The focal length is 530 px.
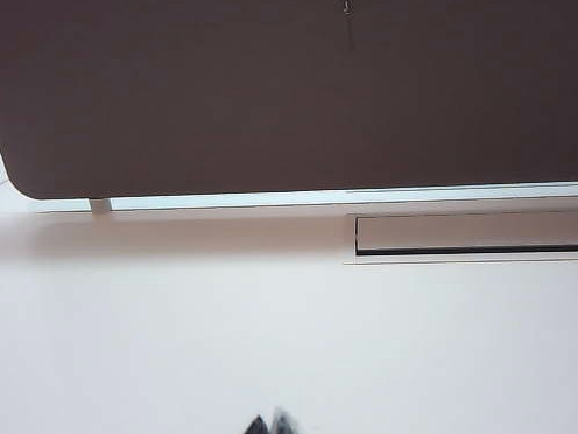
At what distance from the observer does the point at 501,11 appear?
0.52 metres

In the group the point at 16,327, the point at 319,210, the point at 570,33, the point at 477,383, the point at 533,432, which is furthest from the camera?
the point at 319,210

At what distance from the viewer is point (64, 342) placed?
1.415ft

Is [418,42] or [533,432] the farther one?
[418,42]

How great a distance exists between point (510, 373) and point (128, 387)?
0.26 metres

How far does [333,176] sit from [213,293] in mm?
216

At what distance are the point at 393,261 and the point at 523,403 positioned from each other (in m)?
0.20

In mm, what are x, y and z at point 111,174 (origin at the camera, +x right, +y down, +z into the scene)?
(-210, -51, 646)

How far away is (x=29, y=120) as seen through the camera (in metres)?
0.63

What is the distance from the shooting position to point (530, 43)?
0.53 metres

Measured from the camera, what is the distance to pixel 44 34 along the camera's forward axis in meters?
0.58

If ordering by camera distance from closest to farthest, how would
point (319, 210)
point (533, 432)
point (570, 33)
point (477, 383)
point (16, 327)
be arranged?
point (533, 432) → point (477, 383) → point (16, 327) → point (570, 33) → point (319, 210)

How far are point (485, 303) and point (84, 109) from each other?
1.556ft

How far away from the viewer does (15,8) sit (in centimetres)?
57.5

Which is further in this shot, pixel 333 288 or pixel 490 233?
pixel 490 233

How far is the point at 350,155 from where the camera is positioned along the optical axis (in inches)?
23.78

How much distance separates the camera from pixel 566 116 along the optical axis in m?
0.56

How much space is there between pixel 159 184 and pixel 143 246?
0.10 m

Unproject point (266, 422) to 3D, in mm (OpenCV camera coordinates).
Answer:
(-14, 128, 333)

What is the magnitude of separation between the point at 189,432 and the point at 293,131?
35.8 centimetres

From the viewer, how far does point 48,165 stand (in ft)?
2.13

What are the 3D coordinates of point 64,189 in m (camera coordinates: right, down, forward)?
(-0.270, -0.033, 0.663)

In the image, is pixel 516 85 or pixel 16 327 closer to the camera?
pixel 16 327
